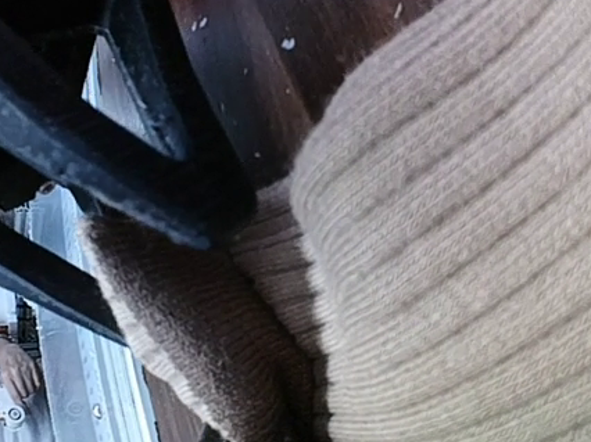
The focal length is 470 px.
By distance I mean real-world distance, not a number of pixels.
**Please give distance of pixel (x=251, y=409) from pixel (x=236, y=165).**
44 mm.

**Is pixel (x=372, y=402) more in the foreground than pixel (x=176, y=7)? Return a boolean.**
True

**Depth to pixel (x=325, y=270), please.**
81 mm.

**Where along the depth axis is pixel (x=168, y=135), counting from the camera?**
82 mm.

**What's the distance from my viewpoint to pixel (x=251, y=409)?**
80 mm.

